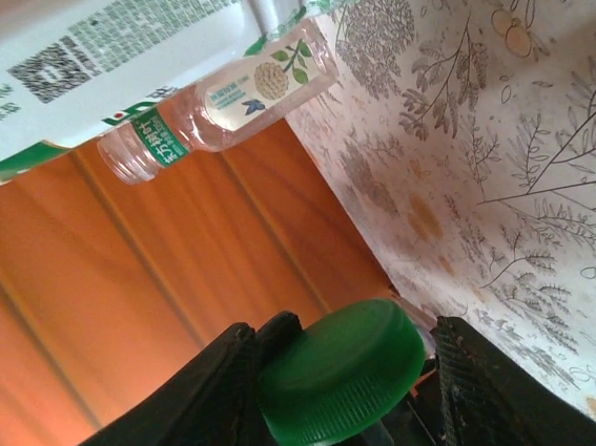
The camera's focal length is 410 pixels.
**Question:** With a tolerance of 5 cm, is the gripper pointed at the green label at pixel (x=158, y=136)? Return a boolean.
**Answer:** False

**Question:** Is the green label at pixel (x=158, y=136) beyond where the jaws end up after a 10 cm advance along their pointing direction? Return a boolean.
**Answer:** True

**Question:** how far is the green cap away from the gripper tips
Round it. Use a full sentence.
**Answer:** The distance separating the green cap from the fingertips is 1 cm.

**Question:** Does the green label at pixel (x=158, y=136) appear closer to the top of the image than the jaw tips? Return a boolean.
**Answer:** True.

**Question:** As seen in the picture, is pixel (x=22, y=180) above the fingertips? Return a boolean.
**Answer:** True.

